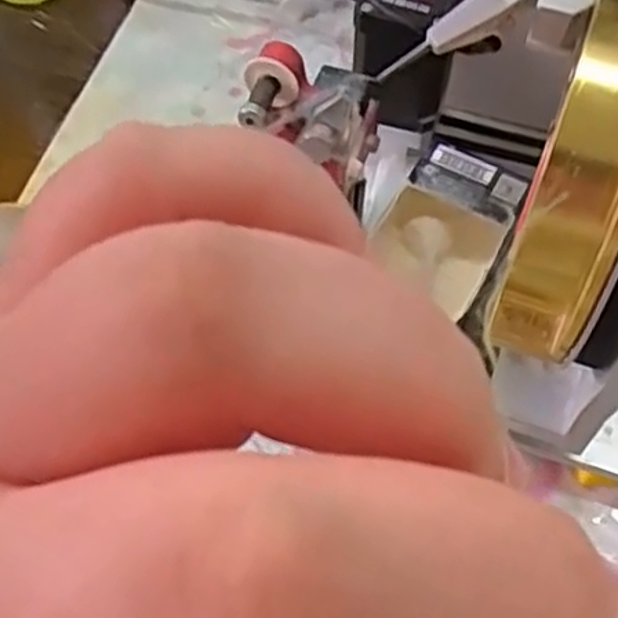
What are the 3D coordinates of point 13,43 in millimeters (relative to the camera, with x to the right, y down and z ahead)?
(-184, -163, 534)

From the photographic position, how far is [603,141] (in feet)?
0.73

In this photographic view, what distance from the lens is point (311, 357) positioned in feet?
0.22

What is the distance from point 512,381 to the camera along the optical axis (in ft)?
1.14

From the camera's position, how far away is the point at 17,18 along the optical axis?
53.8 cm

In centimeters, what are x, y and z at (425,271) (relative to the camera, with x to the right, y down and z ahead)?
(5.2, -1.5, 37.9)

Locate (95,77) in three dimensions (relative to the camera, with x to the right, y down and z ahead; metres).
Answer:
(-0.125, -0.133, 0.504)

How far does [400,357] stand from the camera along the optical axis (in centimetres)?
7.0

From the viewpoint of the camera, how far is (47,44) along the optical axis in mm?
527

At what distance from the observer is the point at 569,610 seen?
6.2 cm

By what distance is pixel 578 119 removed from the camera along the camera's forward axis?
224 mm

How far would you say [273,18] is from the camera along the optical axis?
1.702 feet
